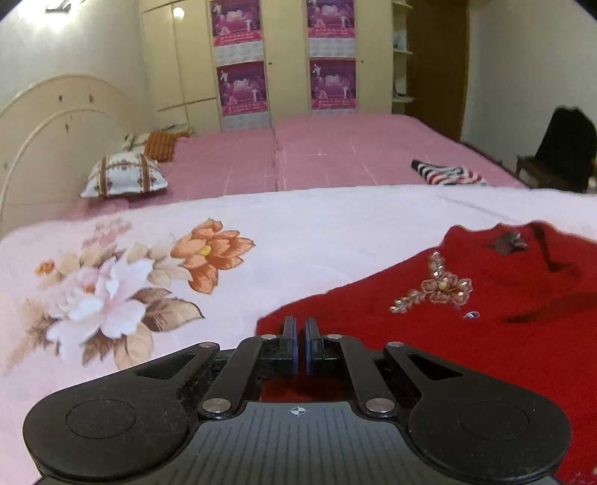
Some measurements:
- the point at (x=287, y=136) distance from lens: 4.5 ft.
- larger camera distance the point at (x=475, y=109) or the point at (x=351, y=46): The point at (x=475, y=109).
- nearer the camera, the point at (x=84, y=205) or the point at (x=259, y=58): The point at (x=84, y=205).
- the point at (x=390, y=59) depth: 6.3 ft.
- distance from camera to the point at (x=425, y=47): 7.1 ft.
